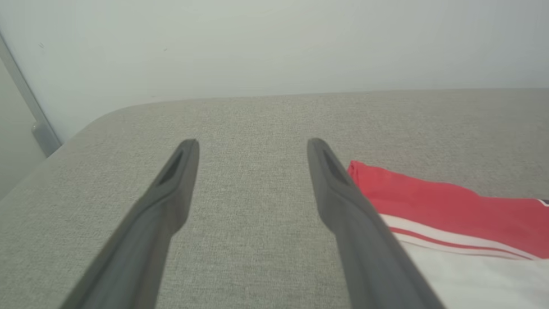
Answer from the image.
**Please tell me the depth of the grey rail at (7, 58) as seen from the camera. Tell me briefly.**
60.7 cm, roughly.

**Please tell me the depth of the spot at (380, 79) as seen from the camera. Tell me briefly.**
59.1 cm, roughly.

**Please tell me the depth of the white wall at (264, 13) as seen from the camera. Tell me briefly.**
52.4 cm, roughly.

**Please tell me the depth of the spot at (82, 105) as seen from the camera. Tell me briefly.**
70.5 cm, roughly.

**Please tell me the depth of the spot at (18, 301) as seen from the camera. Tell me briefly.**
20.5 cm, roughly.

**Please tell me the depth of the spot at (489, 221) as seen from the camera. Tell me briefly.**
21.6 cm, roughly.

